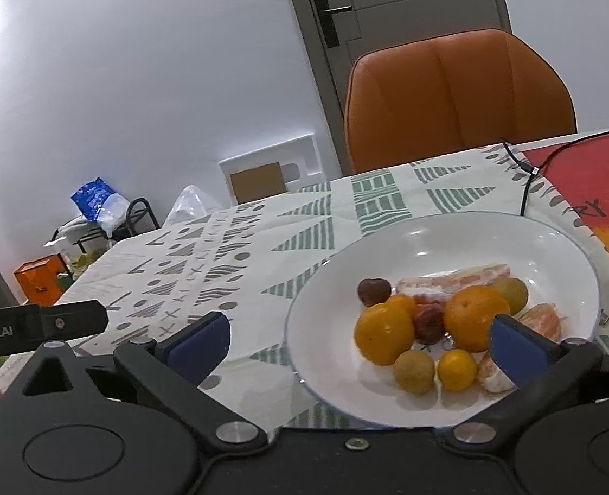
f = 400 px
> Give me the range from the camera to the spot at column 207, row 17. Give it in meters. Round it. Answer in JSON.
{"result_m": 1.5}
> what is distance of the spot at column 77, row 265 to the camera
Give it in meters. Round it. Answer in JSON.
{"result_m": 2.1}
> Okay, the spot at column 510, row 19 versus the spot at column 383, row 186: which one's closer to the camera? Answer in JSON.
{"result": "spot at column 383, row 186"}
> What's the additional depth of the spot at column 265, row 11 compared with the spot at column 319, row 337? Give it in meters. Round it. Answer in JSON.
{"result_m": 1.2}
> What's the distance to the spot at column 238, row 286 from the camera position? Give it in meters. Round it. Answer in JSON.
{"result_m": 0.4}
> how far is it the spot at column 238, row 286 to the spot at column 207, row 17
Give it in meters. Round it. Answer in JSON.
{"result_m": 1.6}
